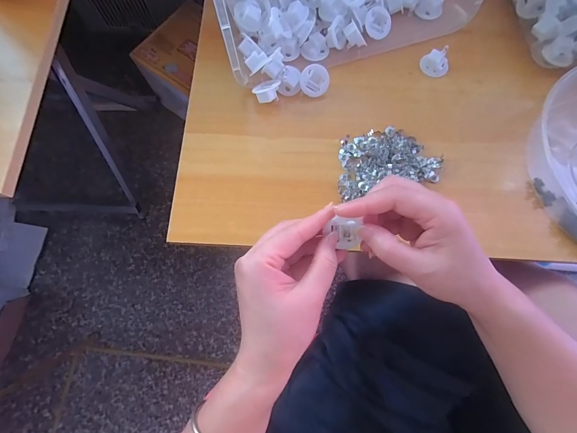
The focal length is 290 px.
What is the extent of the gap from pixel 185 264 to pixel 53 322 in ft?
1.182

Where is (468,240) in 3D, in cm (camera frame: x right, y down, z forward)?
(12.4, 1.6, 20.0)

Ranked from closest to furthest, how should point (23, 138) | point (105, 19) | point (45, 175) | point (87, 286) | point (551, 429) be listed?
1. point (551, 429)
2. point (23, 138)
3. point (87, 286)
4. point (45, 175)
5. point (105, 19)

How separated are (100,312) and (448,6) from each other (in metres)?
0.959

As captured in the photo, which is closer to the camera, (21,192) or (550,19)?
(550,19)

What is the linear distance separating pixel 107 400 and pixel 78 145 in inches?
30.00

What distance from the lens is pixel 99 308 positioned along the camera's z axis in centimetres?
76.4

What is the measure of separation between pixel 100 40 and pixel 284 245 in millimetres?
1208

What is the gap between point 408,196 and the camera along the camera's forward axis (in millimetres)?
200

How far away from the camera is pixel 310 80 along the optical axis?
13.15 inches

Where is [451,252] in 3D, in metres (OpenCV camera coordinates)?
(0.112, 0.024, 0.198)

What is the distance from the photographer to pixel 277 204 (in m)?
0.300

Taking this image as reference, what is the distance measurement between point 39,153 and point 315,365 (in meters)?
1.062

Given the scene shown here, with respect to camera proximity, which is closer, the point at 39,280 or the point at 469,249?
the point at 469,249

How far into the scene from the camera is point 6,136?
0.977 feet

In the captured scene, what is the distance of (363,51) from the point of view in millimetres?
357

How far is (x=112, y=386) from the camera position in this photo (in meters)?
0.712

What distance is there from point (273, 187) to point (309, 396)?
22.6 cm

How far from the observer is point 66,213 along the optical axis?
850 mm

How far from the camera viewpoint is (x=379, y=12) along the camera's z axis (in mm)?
352

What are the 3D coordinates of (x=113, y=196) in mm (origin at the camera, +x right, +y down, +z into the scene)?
(-549, -64, 906)

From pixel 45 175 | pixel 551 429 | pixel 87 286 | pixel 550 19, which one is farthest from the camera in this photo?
pixel 45 175
